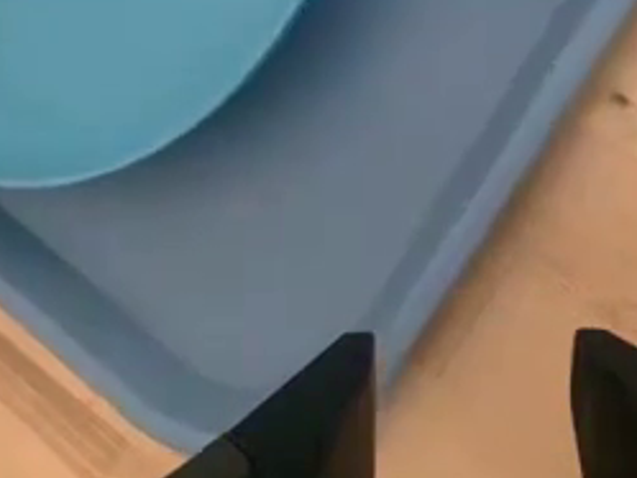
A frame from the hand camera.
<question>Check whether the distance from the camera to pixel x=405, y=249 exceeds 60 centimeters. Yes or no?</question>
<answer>no</answer>
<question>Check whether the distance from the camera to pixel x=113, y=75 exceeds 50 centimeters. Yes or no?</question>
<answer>no</answer>
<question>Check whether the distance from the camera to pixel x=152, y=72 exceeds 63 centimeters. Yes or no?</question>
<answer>no</answer>
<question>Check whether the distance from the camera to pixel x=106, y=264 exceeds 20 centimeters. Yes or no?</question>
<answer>yes</answer>
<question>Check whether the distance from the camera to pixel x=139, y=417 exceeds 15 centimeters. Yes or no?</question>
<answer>yes</answer>
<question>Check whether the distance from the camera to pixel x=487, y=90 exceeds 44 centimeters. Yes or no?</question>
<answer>no</answer>
